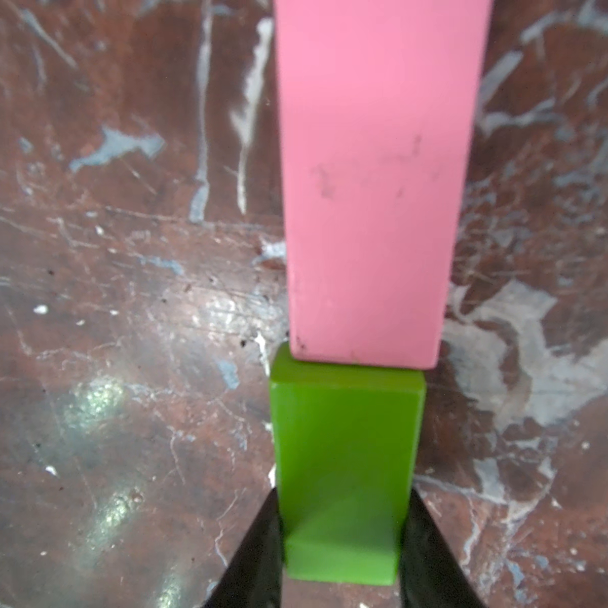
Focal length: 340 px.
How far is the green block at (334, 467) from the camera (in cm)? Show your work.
Real span: about 3.0 cm
Edge pixels: (275, 459), (411, 478)
Span in the image = sqrt((411 - 275)^2 + (478 - 459)^2) = 137 px
Depth = focal length * real span / span in the image = 340 * 3.0 / 137 = 7.4 cm
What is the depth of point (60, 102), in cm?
6.7
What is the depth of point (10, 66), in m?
0.066
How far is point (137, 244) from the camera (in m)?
0.078
